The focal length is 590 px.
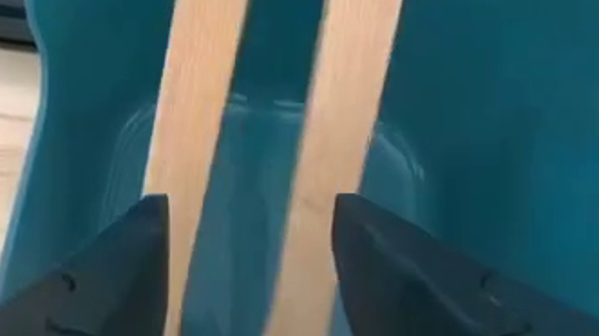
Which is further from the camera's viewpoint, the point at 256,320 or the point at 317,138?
the point at 256,320

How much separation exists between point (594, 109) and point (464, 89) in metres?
0.051

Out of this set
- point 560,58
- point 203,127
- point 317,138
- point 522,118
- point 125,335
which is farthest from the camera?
point 522,118

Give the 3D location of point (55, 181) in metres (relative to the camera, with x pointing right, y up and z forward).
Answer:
(-0.087, -0.005, 0.200)

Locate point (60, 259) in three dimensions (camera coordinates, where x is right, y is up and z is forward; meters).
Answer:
(-0.090, -0.035, 0.215)

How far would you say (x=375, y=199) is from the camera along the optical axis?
0.276 meters

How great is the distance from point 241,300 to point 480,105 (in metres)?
0.124

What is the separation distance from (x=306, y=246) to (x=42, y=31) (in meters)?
0.105

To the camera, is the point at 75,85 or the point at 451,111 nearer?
the point at 75,85

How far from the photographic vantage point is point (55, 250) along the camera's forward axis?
20.9 cm

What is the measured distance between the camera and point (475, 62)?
0.741 feet

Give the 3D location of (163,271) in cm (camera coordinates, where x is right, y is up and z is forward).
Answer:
(-2.2, -1.6, 9.3)

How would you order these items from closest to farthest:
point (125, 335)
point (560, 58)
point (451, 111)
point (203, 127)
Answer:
point (125, 335) < point (203, 127) < point (560, 58) < point (451, 111)

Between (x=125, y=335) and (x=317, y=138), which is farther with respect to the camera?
(x=317, y=138)

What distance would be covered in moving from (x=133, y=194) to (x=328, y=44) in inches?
4.93

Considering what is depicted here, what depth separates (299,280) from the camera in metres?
0.184

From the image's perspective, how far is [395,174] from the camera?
27.9 centimetres

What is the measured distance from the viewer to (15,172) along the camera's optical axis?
0.812 feet

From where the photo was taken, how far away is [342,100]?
0.177 meters

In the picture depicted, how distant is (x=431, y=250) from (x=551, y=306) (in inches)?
0.68

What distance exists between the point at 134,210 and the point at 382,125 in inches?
7.73

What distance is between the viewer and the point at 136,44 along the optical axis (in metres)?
0.227

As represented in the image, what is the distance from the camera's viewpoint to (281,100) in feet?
0.888
